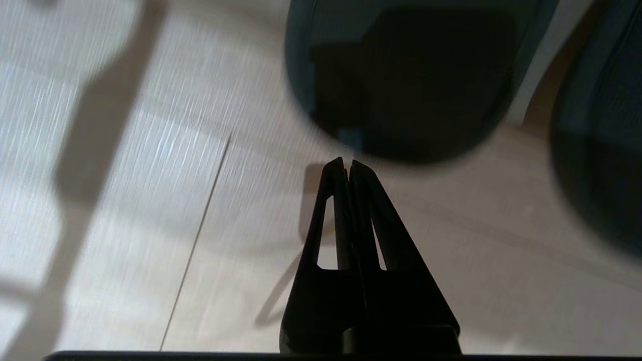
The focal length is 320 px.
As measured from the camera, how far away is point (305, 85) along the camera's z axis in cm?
17.4

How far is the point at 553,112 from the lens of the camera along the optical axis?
0.618ft

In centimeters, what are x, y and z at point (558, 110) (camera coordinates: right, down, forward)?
(13.9, -4.2, 18.7)

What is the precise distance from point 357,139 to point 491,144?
8.1 centimetres

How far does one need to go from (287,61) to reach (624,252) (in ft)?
0.816

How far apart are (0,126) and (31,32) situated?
0.052 meters

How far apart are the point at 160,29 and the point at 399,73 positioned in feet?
0.415

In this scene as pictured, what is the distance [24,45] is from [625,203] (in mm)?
357

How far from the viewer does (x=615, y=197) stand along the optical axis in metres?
0.202

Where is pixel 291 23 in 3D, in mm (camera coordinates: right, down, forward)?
(-16, -83, 168)

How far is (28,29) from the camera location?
0.531 feet

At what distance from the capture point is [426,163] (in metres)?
0.186

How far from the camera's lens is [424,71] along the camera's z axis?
16.5 centimetres

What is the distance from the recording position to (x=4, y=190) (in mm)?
177

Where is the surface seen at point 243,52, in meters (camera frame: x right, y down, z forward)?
(-0.042, -0.069, 0.171)

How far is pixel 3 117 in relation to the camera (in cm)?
16.9

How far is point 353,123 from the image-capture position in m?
0.177

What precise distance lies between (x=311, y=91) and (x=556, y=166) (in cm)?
15.6
